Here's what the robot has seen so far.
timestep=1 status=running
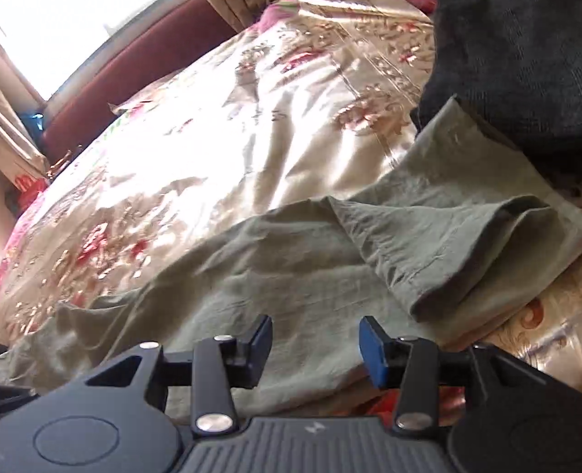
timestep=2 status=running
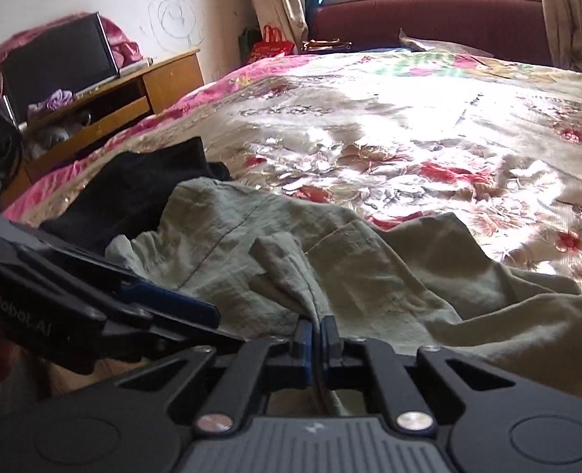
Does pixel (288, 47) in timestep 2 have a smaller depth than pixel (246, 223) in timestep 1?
no
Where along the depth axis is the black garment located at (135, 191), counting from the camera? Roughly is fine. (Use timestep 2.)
~396 millimeters
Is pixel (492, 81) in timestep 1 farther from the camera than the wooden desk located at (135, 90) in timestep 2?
no
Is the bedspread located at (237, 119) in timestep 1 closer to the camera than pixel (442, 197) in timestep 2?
no
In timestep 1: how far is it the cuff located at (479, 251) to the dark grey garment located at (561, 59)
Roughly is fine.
~177 millimeters
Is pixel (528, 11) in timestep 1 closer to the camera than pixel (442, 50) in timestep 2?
yes
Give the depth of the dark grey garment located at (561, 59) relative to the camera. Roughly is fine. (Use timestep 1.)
~164 millimeters
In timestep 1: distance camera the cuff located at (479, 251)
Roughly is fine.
~143 millimeters
